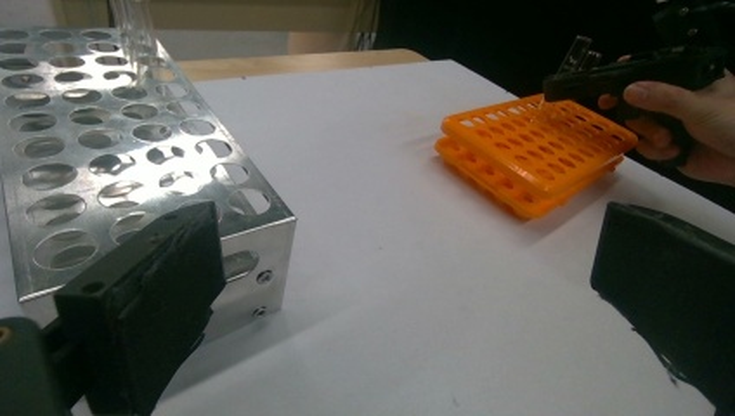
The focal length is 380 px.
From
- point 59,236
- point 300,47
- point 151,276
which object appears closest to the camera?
point 151,276

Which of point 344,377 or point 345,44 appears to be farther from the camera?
point 345,44

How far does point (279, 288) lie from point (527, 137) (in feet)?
0.954

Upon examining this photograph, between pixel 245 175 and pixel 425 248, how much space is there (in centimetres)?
15.3

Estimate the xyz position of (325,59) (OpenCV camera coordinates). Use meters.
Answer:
(-0.067, -0.236, 0.597)

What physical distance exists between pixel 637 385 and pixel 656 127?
245 millimetres

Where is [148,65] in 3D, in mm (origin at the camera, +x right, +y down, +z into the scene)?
(-150, -98, 257)

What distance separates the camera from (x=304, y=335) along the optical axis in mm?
213

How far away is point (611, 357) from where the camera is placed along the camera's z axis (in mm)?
250

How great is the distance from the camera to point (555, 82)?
1.268 feet

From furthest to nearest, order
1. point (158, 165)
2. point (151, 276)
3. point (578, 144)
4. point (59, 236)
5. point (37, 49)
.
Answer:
point (578, 144), point (37, 49), point (158, 165), point (59, 236), point (151, 276)

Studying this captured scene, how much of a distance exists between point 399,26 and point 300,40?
2.928 ft

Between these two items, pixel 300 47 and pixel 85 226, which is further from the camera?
pixel 300 47

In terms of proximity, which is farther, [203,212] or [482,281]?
[482,281]

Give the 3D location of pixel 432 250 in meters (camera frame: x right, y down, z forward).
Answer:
(0.050, 0.033, 0.290)

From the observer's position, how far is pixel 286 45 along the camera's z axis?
7.654ft

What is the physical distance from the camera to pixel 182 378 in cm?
18.1

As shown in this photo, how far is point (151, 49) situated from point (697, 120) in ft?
1.462

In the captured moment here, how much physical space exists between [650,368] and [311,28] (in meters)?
1.857

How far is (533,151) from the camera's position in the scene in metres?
0.351

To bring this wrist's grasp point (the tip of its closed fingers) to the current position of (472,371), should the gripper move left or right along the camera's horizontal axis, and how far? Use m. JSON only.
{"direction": "right", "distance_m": 0.052}

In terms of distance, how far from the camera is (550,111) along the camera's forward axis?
0.441 m

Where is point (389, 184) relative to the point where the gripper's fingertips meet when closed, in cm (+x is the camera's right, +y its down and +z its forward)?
(1.0, -2.3, 23.1)

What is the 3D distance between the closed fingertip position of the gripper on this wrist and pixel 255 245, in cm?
8.8

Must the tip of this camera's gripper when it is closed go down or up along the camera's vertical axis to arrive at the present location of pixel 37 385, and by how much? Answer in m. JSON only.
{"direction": "down", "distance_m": 0.019}

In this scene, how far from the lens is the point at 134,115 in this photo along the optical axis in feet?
0.687

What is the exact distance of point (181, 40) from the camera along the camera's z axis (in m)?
2.035
